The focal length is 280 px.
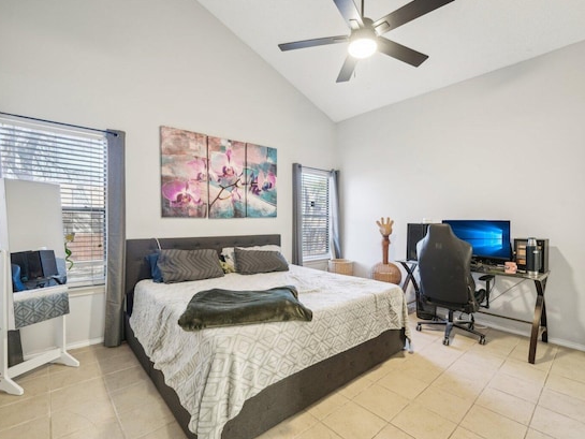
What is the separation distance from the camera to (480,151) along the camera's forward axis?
329cm

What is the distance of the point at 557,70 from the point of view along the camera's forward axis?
2.71 metres

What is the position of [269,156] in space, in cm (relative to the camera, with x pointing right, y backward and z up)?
(-32, -420, 94)

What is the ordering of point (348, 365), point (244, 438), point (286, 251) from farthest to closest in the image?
point (286, 251) > point (348, 365) > point (244, 438)

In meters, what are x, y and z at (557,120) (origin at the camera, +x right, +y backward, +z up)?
(2.74, -2.73, 1.02)

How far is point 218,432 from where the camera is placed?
1.40 metres

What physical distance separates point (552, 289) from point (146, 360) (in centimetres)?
399

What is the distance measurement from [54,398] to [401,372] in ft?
8.64

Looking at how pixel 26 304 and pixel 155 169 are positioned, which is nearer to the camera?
pixel 26 304

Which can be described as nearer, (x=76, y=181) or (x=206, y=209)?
(x=76, y=181)

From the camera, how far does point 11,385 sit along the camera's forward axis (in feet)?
7.21

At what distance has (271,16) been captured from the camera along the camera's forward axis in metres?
3.39

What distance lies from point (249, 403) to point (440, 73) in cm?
398

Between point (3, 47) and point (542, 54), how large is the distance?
5108 millimetres

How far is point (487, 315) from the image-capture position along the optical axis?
3265mm

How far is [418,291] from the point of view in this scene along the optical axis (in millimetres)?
3516

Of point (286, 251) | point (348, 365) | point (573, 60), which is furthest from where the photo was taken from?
point (286, 251)

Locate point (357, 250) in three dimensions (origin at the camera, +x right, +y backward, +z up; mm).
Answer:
(1144, -4775, -535)

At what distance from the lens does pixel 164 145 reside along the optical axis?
11.0ft

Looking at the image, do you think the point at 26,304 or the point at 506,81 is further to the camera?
the point at 506,81

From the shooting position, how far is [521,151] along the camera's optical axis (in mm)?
2968

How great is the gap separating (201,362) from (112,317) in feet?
6.27

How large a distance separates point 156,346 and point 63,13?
316 centimetres
